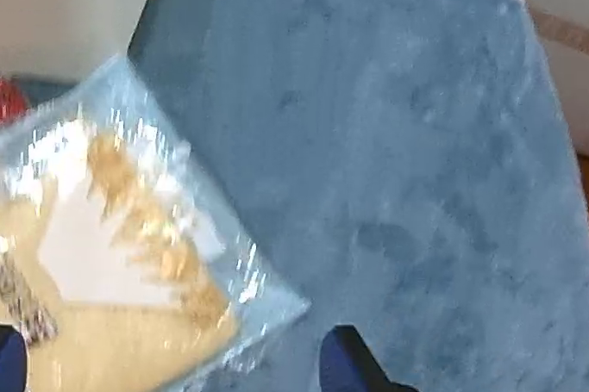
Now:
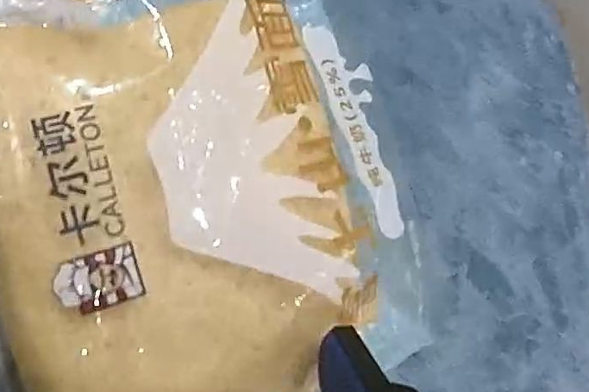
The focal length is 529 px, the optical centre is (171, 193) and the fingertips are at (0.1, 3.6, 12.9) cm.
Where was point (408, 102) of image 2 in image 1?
[288, 124]
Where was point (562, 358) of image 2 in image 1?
[493, 280]
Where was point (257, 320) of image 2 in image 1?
[130, 328]
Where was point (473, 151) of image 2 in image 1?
[364, 134]
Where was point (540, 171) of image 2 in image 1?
[452, 117]
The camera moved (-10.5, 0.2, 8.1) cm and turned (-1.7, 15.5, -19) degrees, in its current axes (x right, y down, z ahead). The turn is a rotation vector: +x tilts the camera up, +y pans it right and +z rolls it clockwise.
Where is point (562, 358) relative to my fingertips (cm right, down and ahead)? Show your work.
Same point in image 1: (493, 280)
Lens distortion: too large to triangulate
Depth ≈ 18.5 cm
Right of the camera ≈ 18.0 cm
Down from the camera ≈ 7.6 cm
From the fingertips = (right, down, depth) - fingertips = (18.0, 7.6, 18.5) - (0.1, 3.6, 12.9) = (17.9, 4.0, 5.6) cm
Would the fingertips close on that exact spot? no
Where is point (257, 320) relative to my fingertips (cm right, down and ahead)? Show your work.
Same point in image 1: (130, 328)
Lens distortion: small
Without the rotation = (130, 328) rotated by (1.7, -15.5, 19) degrees = (-61, 274)
Disparity in x = -61 - 257 = -318 px
Pixels from centre = -61 - 171 = -232 px
Depth = (focal length · move right - pixels from centre · move ahead) / disparity = (529 · (-10.5) - (-232) · 8.1) / (-318) = (-5554.5 - (-1879.2)) / (-318) = -3675.3 / (-318) = 11.6 cm
Right of the camera = (x - centre x) · depth / focal length = (257 - 171) · 11.6 / 529 = 1.9 cm
Down from the camera = (y - centre y) · depth / focal length = (320 - 193) · 11.6 / 529 = 2.8 cm
From the fingertips = (right, down, depth) - fingertips = (1.9, 2.8, 11.6) - (0.1, 3.6, 12.9) = (1.8, -0.8, -1.3) cm
Would the fingertips close on that exact spot? maybe
